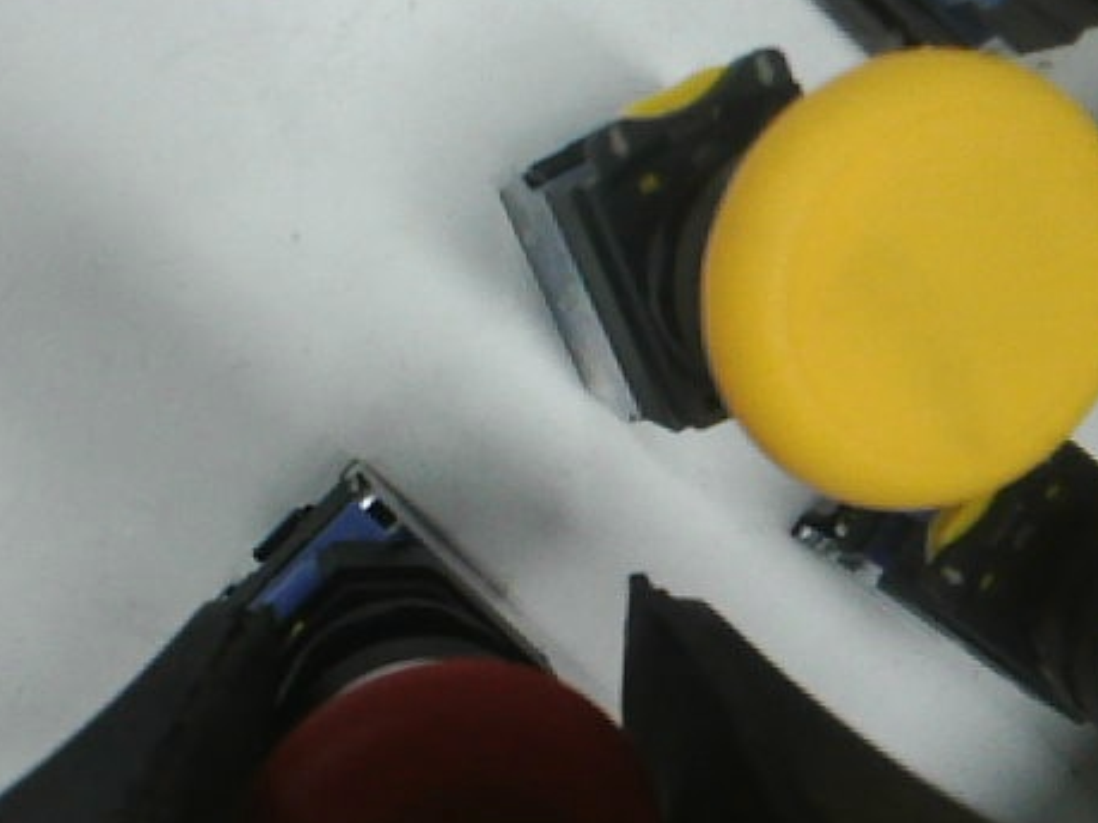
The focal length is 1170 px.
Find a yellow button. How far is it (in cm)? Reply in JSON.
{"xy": [924, 261], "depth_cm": 9.6}
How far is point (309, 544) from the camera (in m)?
0.146
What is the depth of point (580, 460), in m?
0.175
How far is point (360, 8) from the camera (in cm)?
15.8
